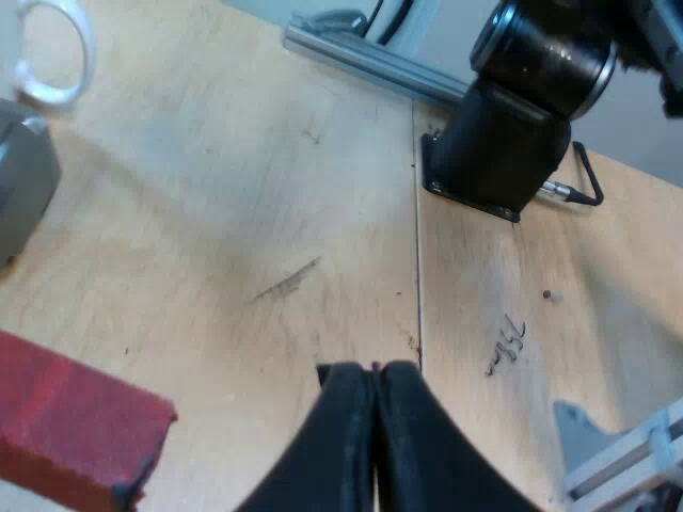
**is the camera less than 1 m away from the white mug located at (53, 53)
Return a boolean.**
True

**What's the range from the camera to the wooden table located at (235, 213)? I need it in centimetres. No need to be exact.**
44 cm.

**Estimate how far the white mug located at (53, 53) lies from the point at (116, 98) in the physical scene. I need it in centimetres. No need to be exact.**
6 cm.

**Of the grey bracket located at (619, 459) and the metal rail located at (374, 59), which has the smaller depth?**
The grey bracket.

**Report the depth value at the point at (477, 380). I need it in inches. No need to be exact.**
17 in.

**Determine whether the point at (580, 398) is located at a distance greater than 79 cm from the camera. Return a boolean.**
False

